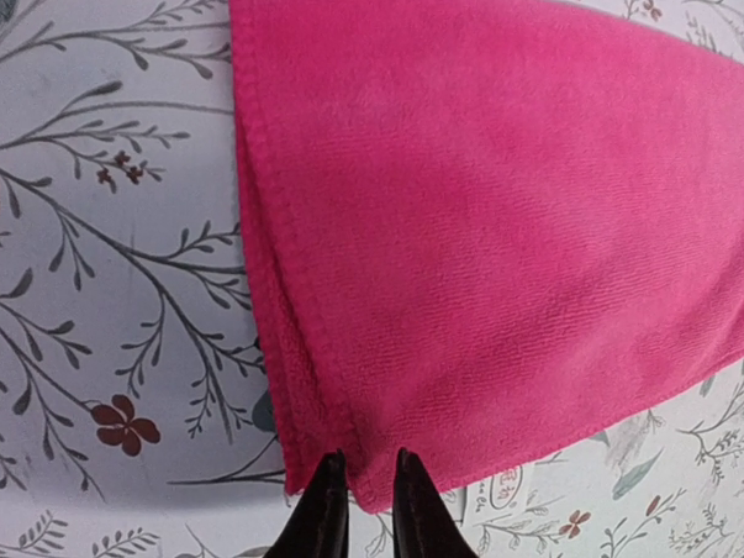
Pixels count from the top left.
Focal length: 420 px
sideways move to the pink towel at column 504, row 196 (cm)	right 4
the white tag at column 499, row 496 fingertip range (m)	0.06
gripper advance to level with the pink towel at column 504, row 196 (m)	0.04
